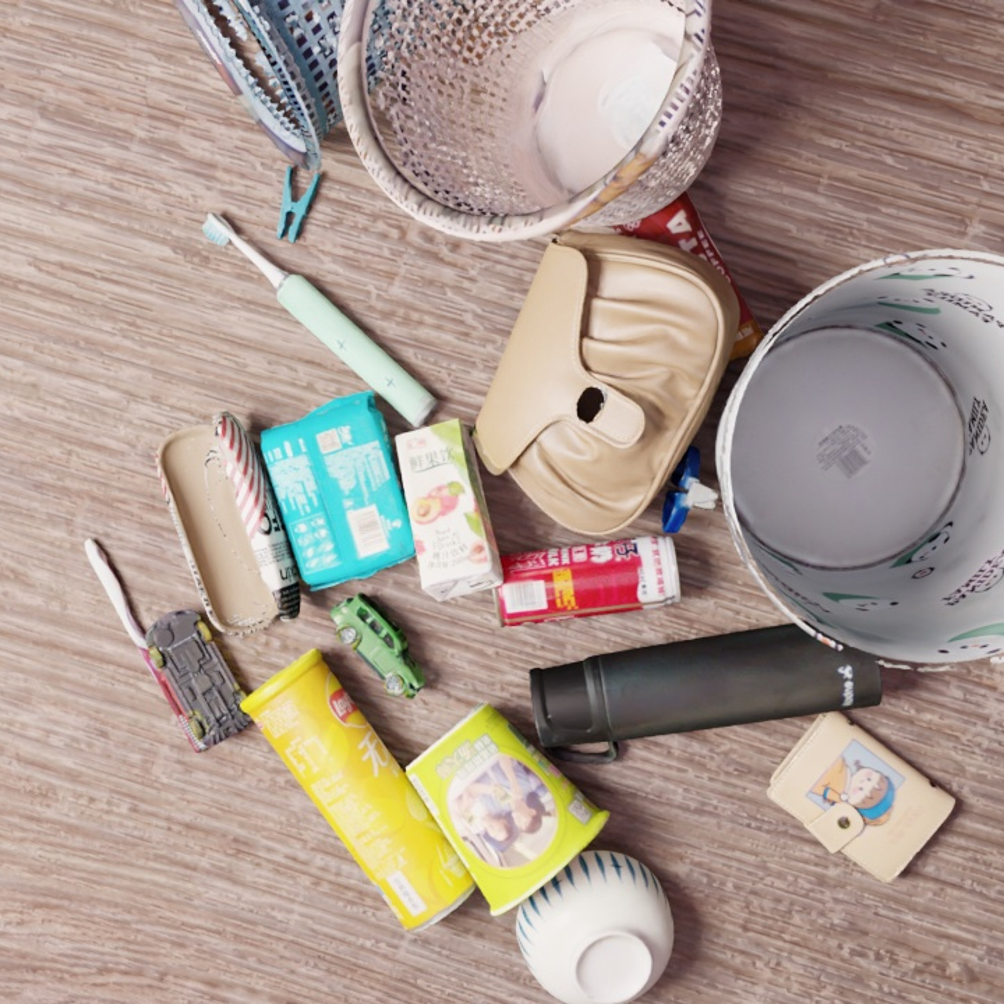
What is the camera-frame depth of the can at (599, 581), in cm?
93.4
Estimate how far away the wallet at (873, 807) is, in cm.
94.5
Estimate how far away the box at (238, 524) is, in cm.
94.9
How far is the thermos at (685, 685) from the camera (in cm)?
93.4
